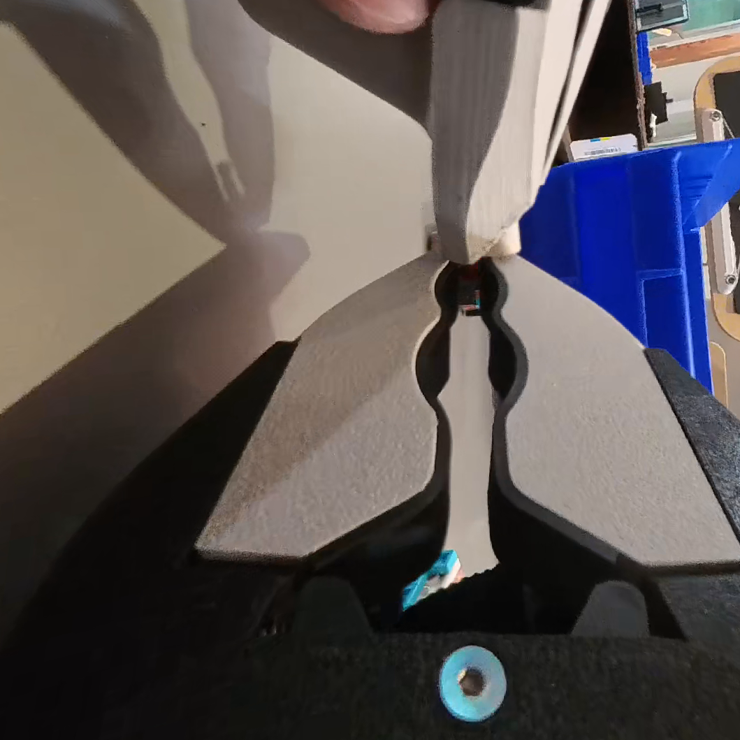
Of the pair the blue bin near (637, 245) and the surface at (627, 533), the one farther out is the blue bin near (637, 245).
Relative to the camera, the surface at (527, 618) sits at a depth of 15.4 cm.
The depth at the surface at (287, 79) is 15.4 cm.
The real-world distance between the surface at (435, 8) and the blue bin near (637, 245) is approximately 23.3 cm.
Of the surface at (240, 260) and the surface at (358, 624), the one sitting further away is the surface at (240, 260).
Depth-wise, of the surface at (435, 8) and the surface at (218, 16), the nearer is the surface at (435, 8).
